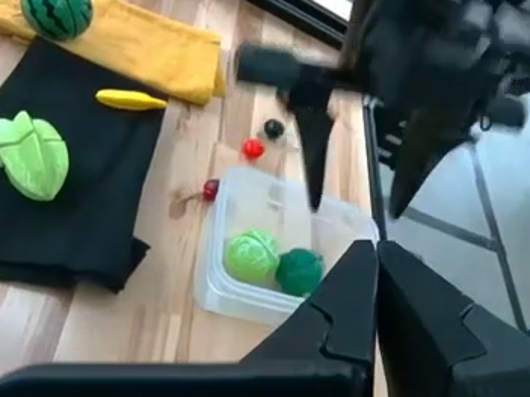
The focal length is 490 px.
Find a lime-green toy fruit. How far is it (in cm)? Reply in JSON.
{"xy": [27, 144], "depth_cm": 38.6}
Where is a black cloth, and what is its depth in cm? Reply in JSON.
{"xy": [52, 243], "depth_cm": 38.2}
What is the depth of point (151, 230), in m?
0.454
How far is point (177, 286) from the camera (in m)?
0.441
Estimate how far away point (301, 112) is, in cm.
28.5
